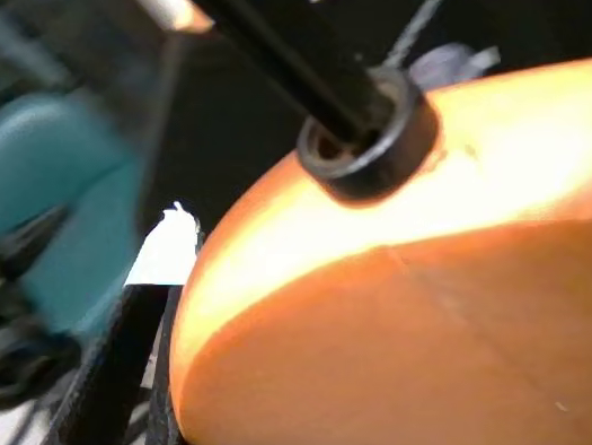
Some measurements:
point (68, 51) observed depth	168 centimetres
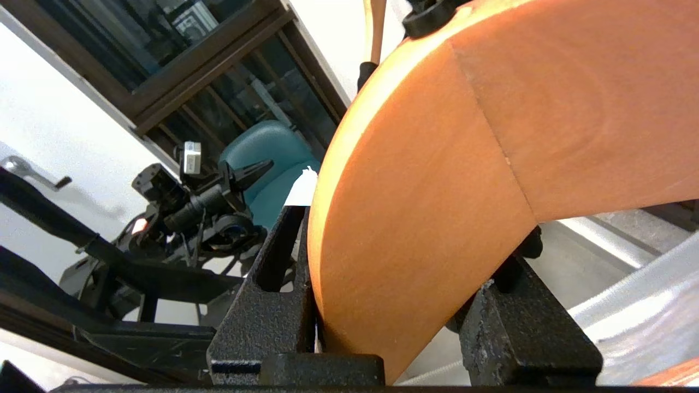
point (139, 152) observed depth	143 centimetres
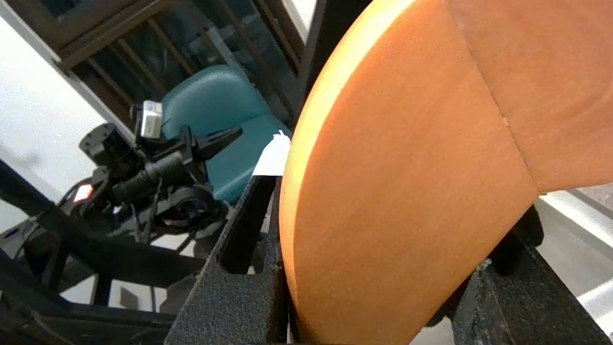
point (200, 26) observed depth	157 centimetres
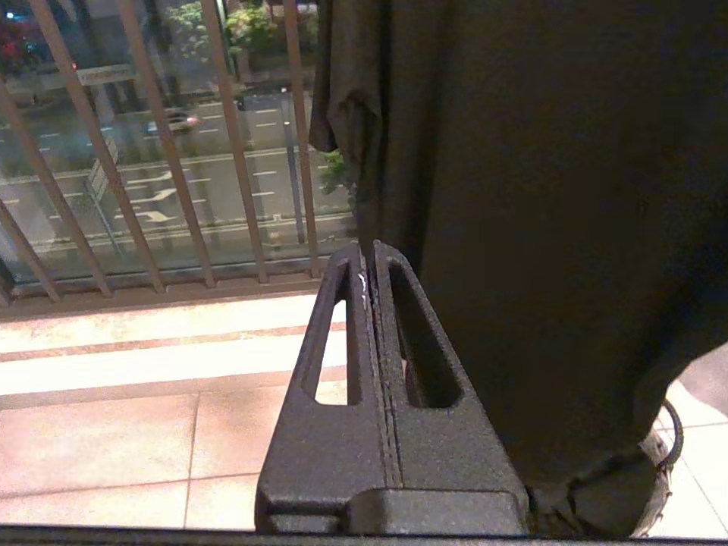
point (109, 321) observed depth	111 centimetres
